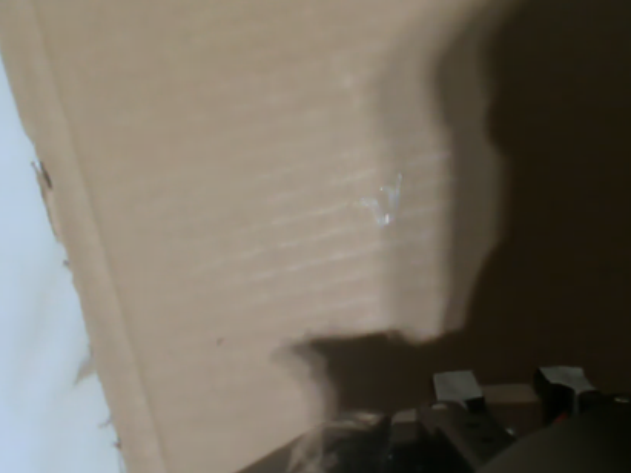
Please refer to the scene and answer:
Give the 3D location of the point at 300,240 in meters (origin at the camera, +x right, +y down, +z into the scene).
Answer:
(-0.005, 0.001, 0.228)

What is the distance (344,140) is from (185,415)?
10.4cm

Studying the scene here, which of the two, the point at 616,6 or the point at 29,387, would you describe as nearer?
the point at 616,6

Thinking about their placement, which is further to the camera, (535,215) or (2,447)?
(2,447)

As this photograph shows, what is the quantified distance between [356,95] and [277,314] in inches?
2.97

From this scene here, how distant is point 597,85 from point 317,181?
9.5cm

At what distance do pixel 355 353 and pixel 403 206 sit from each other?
2.00 inches

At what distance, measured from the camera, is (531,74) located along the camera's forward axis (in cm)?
21.6

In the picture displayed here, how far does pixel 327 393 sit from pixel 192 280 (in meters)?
0.06

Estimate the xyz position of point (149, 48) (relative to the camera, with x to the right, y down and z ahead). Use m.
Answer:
(-0.053, -0.061, 0.231)

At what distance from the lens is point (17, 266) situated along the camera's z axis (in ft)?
0.80

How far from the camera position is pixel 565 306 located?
0.715 ft

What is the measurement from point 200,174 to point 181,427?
0.274ft

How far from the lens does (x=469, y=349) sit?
8.77 inches

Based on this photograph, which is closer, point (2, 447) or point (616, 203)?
point (616, 203)

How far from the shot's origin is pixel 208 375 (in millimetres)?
234

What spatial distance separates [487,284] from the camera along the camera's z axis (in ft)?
0.72

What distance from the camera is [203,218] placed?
231 mm

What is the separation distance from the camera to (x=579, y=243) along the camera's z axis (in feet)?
0.71

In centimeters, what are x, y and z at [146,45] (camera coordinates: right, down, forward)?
(-5.4, -6.1, 23.1)

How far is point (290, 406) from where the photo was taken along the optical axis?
0.757ft
